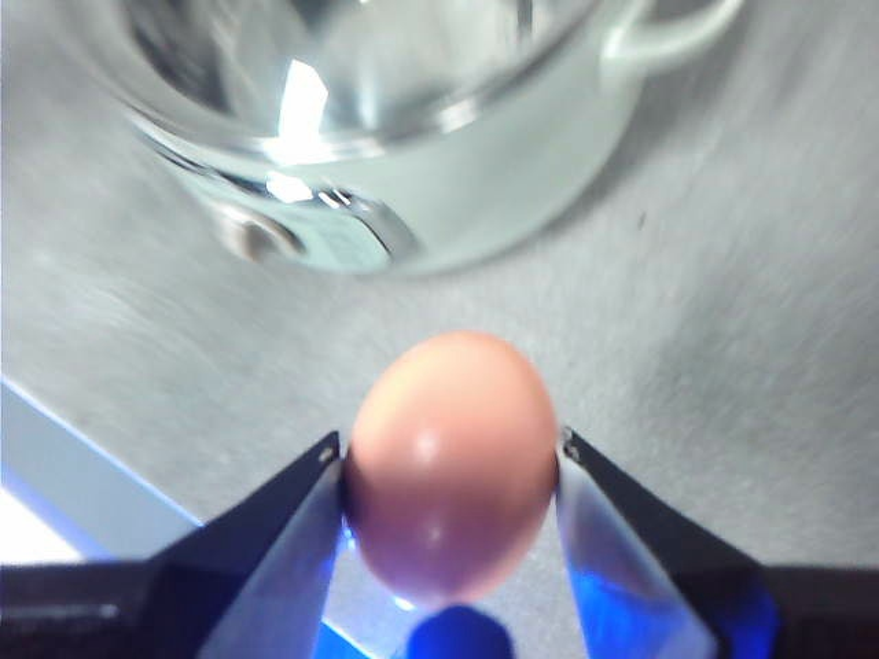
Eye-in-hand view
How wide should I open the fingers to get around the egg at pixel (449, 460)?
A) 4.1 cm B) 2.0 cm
A)
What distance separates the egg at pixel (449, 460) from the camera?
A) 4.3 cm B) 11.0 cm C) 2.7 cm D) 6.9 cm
B)
